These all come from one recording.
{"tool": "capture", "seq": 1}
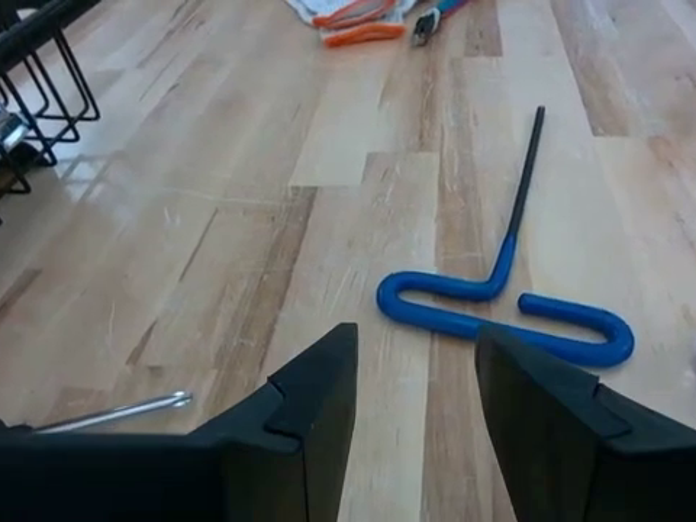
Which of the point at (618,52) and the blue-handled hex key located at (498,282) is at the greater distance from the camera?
the point at (618,52)
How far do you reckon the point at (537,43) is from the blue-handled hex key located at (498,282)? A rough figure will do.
approximately 254 millimetres
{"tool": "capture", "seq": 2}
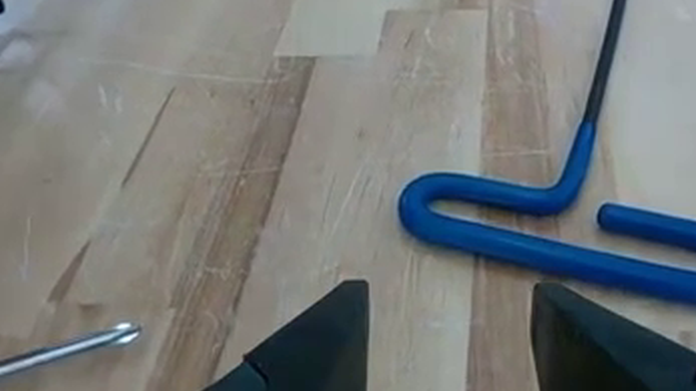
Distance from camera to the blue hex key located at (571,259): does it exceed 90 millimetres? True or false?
true
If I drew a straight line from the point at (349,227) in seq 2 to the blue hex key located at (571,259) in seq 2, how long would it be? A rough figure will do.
approximately 69 millimetres
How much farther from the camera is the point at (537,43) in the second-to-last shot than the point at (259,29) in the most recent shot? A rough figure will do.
73 millimetres
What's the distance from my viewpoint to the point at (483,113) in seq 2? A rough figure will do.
approximately 234 millimetres
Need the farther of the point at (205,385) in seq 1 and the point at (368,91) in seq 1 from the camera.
the point at (368,91) in seq 1
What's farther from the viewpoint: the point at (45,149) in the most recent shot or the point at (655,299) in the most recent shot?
the point at (45,149) in the most recent shot
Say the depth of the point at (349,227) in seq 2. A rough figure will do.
approximately 209 millimetres
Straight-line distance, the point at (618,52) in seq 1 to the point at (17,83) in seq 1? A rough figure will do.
approximately 502 millimetres
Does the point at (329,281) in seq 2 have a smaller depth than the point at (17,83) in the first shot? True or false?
true
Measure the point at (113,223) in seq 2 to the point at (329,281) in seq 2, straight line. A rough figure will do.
approximately 81 millimetres
